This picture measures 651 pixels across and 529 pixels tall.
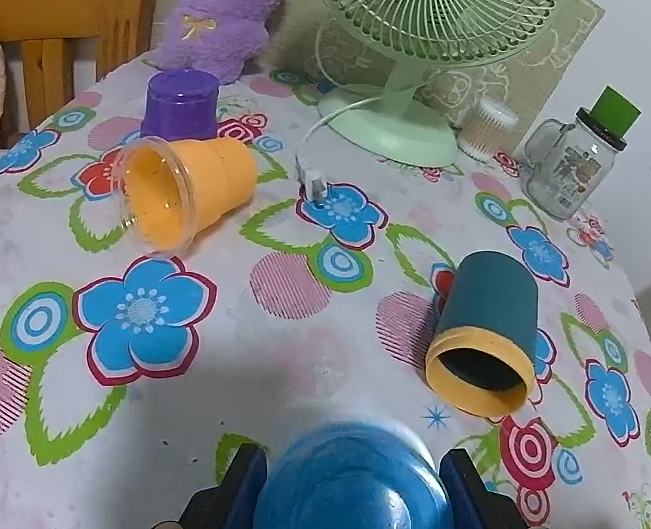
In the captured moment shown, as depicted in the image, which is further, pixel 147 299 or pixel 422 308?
pixel 422 308

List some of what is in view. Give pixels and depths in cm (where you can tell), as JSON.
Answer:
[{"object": "glass jar", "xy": [571, 164]}, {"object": "green fan", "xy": [431, 13], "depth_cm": 28.9}, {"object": "blue cup", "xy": [354, 522], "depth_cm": 8.0}, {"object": "purple cup", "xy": [180, 105], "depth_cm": 26.1}, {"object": "cotton-swab tub", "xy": [486, 127], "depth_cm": 47.8}, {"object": "flowered tablecloth", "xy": [184, 402], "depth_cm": 19.4}]

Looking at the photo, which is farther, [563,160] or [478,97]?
[478,97]

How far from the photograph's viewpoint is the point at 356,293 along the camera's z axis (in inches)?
10.89

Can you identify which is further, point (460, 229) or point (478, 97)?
point (478, 97)

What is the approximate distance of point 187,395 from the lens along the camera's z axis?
0.20 meters

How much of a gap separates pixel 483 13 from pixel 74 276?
359 mm

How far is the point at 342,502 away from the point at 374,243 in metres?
0.25

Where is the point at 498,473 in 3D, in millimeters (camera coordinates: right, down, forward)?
(105, 122, 209)

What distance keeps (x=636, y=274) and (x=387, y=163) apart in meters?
0.63

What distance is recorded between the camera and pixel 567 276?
0.39 m

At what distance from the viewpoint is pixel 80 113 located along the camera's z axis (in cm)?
35.6

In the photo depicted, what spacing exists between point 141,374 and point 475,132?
0.47 metres

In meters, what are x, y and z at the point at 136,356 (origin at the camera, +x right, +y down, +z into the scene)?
(-0.104, 0.046, 0.204)

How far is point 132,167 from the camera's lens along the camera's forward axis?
24.4 cm

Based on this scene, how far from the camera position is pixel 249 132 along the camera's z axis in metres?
0.39

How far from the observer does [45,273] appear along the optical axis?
22.2 cm

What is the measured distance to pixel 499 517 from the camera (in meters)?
0.07
